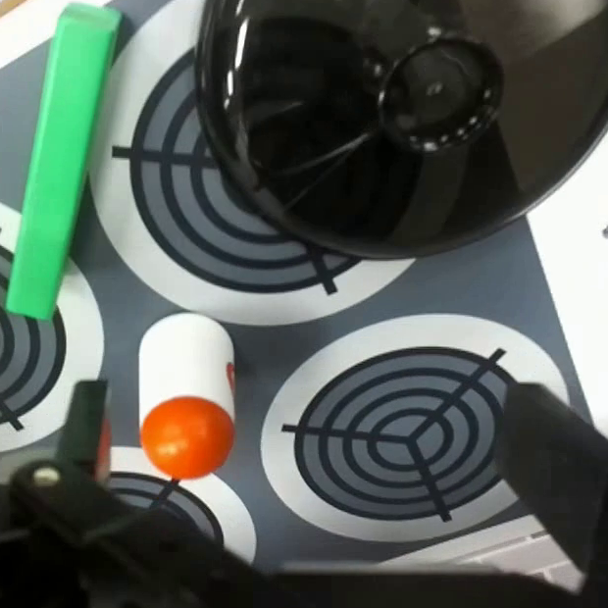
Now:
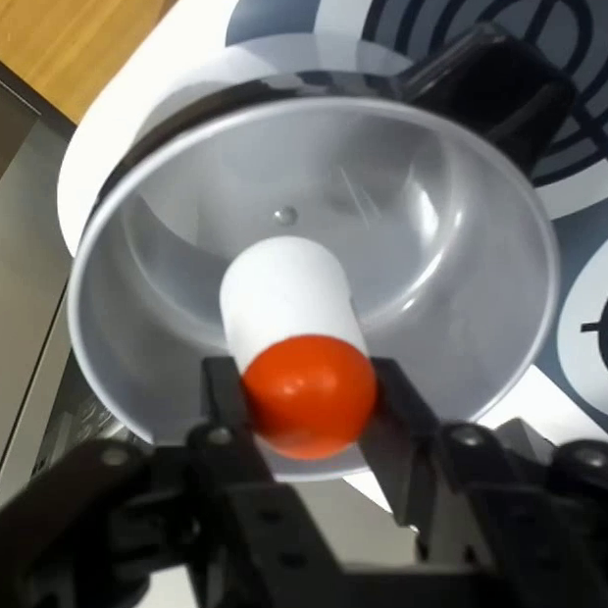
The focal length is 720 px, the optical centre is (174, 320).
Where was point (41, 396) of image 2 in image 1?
out of view
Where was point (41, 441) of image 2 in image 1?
out of view
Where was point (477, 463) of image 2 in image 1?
on the gripper
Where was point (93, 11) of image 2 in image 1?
out of view
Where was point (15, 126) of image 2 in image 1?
out of view
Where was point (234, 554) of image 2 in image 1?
on the gripper
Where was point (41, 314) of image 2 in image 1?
out of view
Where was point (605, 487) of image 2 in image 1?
on the gripper
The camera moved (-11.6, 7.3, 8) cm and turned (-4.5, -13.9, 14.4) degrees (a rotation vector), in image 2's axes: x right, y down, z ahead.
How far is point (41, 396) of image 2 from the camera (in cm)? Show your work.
In image 1: out of view, so can't triangulate
Depth: about 65.4 cm
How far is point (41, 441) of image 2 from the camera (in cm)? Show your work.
In image 1: out of view, so can't triangulate
Depth: about 63.0 cm
